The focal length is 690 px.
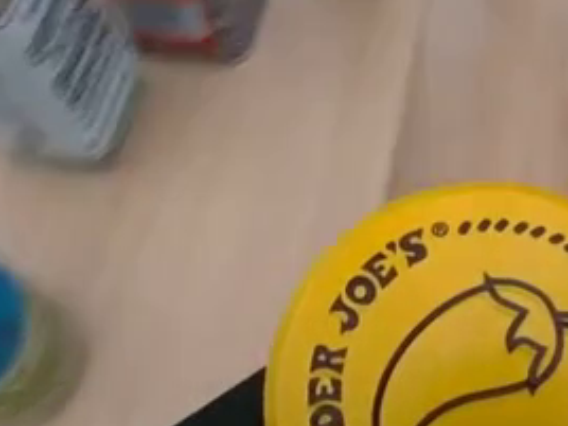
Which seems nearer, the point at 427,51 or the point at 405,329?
the point at 405,329

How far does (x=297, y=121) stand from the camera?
0.826ft

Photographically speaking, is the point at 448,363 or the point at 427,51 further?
the point at 427,51

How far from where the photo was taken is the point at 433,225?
75 mm

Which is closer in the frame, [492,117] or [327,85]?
[327,85]

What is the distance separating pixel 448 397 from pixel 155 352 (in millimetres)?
166

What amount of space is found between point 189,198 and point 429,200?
0.174 m

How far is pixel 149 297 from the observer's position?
0.755ft

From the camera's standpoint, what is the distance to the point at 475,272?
2.82 inches

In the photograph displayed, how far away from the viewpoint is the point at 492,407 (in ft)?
0.216

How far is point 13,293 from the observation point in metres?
0.191

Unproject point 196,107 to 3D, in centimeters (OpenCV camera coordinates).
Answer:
(-3.0, -3.8, 26.0)

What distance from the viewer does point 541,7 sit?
44.4cm

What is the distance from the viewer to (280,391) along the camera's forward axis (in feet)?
0.239

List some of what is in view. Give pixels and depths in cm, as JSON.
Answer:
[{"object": "yellow lid", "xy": [490, 393], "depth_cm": 6.6}]

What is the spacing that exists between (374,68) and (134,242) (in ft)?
0.346

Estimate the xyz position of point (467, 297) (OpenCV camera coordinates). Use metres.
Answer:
(0.019, 0.009, 0.071)

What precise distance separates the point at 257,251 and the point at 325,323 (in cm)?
15.8
